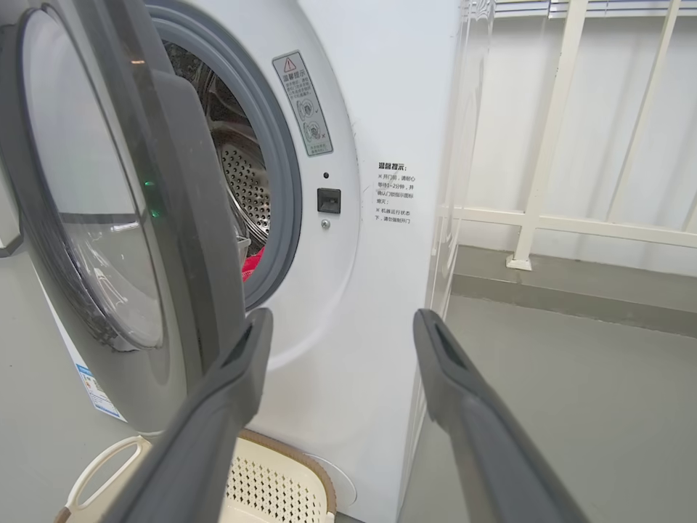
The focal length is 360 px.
The washing machine seen at column 368, row 290 has a depth from the camera of thirty-three centimetres.
A string stretched from the surface at column 275, row 495 to the washing machine seen at column 368, row 290 would measure thirty-seven centimetres.
From the camera's viewpoint, the closer of the surface at column 563, row 423 and the surface at column 305, row 35 is the surface at column 305, row 35.
The distance from the camera to the surface at column 275, row 495 comes out to forty-eight centimetres.
The surface at column 305, row 35 lies at a distance from the surface at column 674, row 216 of about one hundred thirty-two centimetres.
The estimated depth of the surface at column 550, row 92 from the camera is one hundred thirteen centimetres.
As the crow flies, the surface at column 591, row 219 to the surface at column 550, row 92 is forty-two centimetres.
